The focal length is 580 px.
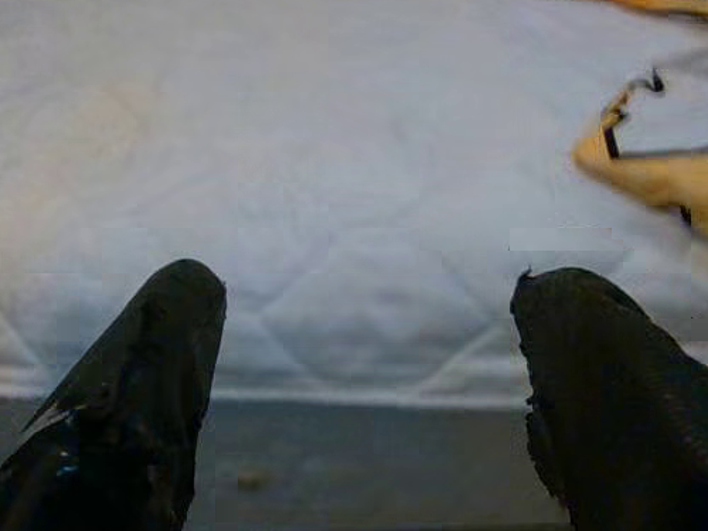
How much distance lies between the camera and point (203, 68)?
567 millimetres

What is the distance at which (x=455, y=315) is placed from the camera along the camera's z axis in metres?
0.37

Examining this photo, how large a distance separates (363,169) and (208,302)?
343mm

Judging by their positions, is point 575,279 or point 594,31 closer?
point 575,279

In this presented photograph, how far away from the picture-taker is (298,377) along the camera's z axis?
39.0 cm

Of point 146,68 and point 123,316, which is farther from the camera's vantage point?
point 146,68

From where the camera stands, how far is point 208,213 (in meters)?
0.41

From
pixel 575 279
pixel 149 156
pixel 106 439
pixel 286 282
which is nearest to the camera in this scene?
pixel 106 439

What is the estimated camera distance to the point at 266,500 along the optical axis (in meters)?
0.49

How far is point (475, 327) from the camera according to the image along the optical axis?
1.228 ft

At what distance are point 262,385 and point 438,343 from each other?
123 millimetres

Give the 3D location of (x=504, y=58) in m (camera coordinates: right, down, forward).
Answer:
(0.140, -0.193, 0.534)

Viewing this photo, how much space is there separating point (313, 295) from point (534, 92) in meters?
0.26

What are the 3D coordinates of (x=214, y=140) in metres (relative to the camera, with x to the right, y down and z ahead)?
(-0.116, -0.103, 0.465)

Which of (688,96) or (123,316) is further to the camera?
(688,96)

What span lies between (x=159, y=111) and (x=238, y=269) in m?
0.21

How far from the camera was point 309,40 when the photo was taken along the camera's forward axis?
1.967 feet

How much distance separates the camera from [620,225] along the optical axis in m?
0.38

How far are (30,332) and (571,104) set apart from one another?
0.44m

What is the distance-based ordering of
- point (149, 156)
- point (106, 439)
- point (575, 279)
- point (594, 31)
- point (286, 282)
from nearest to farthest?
point (106, 439)
point (575, 279)
point (286, 282)
point (149, 156)
point (594, 31)

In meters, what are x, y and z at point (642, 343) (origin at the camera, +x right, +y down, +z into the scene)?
(0.036, 0.010, 0.074)

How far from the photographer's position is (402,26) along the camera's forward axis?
1.992 ft

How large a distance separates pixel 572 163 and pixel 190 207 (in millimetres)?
276
